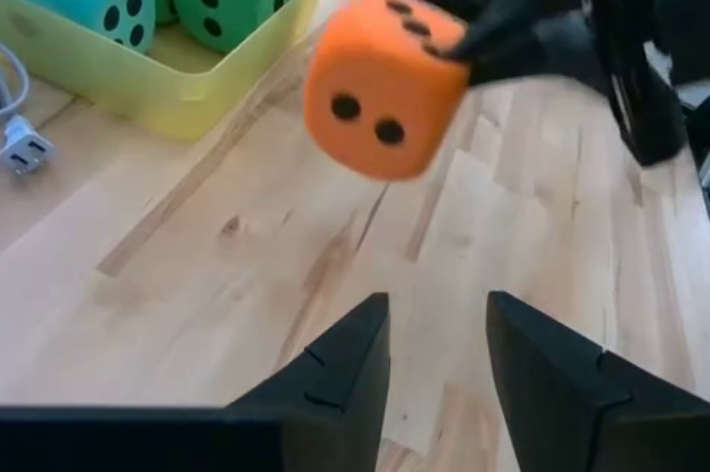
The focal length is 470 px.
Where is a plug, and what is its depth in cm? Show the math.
Position in the image: (26, 150)
Opposite edges: (5, 132), (39, 165)
Apparent size = √((39 − 5)² + (165 − 132)²) = 47 px
Physical size ≈ 2.7 cm
Depth = focal length × physical size / apparent size = 470 × 2.7 / 47 = 27.0 cm
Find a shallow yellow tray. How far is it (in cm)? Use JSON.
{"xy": [173, 87], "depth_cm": 29.7}
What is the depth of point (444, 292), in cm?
34.0
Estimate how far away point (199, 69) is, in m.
0.390
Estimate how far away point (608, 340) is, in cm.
37.0
